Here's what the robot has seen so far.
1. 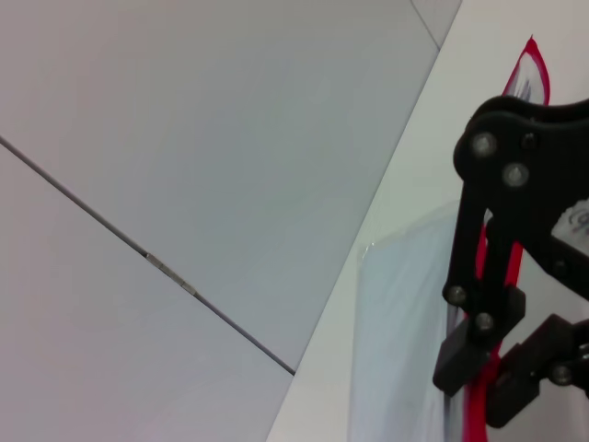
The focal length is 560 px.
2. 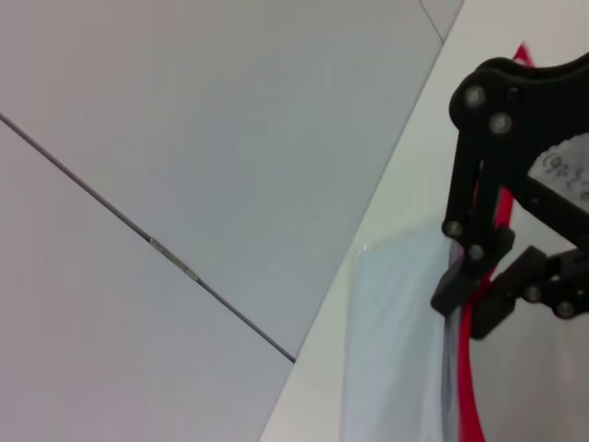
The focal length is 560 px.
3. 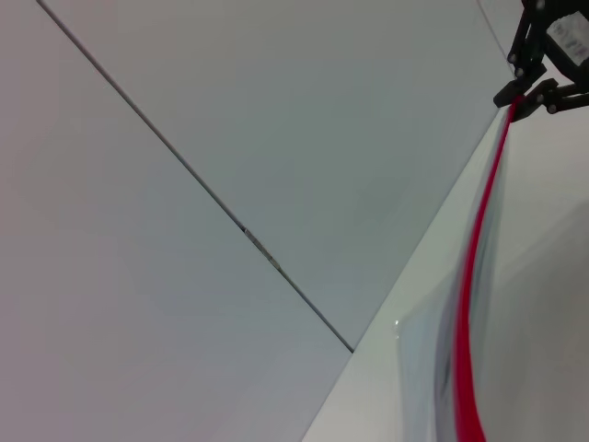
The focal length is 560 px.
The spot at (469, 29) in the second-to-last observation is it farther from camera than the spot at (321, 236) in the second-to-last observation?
yes

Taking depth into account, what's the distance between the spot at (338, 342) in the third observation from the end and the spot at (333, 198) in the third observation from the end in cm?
Around 12.4 centimetres.

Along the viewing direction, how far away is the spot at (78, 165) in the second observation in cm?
Roughly 33.5 centimetres.

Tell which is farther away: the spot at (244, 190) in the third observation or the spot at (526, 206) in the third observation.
My answer is the spot at (526, 206) in the third observation.

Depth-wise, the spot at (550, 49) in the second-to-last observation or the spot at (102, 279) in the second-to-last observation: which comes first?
Pretty sure it's the spot at (102, 279) in the second-to-last observation.

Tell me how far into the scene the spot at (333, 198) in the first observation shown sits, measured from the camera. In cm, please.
48.4 centimetres.

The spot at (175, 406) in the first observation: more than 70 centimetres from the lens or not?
no

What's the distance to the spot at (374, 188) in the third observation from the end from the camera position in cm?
Depth: 52.5 centimetres.

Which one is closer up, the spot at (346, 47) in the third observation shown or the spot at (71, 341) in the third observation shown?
That's the spot at (71, 341) in the third observation shown.

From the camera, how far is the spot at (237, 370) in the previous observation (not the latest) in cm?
Estimated at 41.1 centimetres.

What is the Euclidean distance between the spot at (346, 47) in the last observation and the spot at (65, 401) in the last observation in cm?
Around 35.3 centimetres, point to point.

